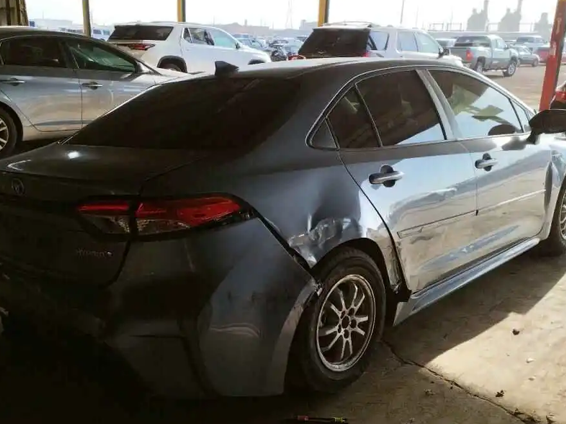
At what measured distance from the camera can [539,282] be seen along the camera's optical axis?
13.3 feet

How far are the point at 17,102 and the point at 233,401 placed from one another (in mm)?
5676

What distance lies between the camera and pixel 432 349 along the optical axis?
10.2 feet

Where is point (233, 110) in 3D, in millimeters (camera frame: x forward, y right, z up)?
(2583, -215, 438)

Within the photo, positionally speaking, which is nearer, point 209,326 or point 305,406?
point 209,326

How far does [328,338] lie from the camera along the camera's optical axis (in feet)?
8.35

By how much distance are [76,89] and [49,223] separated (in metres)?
5.65

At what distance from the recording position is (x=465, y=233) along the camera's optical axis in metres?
3.22

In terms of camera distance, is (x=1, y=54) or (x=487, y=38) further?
(x=487, y=38)

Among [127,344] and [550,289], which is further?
[550,289]

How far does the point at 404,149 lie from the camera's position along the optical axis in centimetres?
284

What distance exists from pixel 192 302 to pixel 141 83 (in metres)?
6.48

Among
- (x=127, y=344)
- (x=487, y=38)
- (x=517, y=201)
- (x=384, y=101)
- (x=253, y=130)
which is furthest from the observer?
(x=487, y=38)

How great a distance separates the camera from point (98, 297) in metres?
2.06

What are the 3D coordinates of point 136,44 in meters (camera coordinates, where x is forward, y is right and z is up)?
(12.66, -3.13, 3.59)

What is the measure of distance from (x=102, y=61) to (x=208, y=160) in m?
6.16

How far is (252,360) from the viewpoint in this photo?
7.09ft

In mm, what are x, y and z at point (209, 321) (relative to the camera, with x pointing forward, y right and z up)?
(2018, -253, -376)

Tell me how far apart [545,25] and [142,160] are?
272ft

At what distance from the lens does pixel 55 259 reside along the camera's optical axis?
2.18m

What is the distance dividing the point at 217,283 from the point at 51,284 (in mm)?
673

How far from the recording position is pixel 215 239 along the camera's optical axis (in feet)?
6.63

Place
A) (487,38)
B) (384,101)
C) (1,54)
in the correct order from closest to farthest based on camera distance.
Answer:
1. (384,101)
2. (1,54)
3. (487,38)
